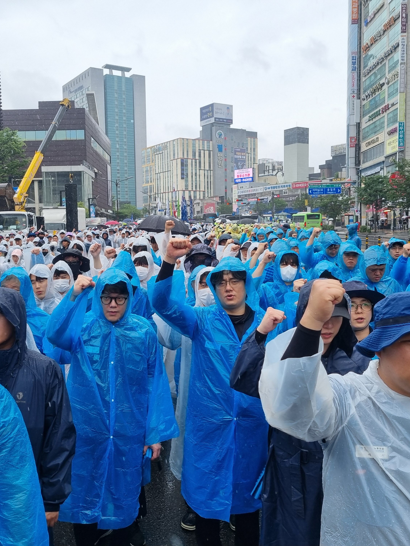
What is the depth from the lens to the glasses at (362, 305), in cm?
300.8
